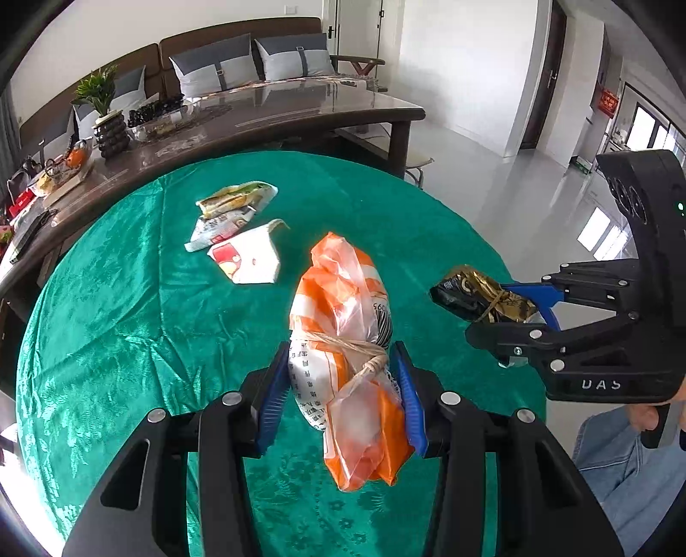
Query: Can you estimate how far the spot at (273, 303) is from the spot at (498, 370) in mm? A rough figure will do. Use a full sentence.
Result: The distance of the spot at (498, 370) from the spot at (273, 303) is about 199 millimeters.
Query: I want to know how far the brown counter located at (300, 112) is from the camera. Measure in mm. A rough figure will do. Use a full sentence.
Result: Relative to the camera, the brown counter located at (300, 112) sits at a depth of 505 millimeters.
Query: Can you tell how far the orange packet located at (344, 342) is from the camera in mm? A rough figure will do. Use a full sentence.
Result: The orange packet located at (344, 342) sits 101 millimeters from the camera.
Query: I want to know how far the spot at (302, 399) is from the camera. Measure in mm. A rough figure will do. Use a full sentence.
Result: The camera depth at the spot at (302, 399) is 100 millimeters.
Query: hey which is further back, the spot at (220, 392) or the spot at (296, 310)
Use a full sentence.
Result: As for the spot at (220, 392) and the spot at (296, 310), the farther away is the spot at (220, 392).
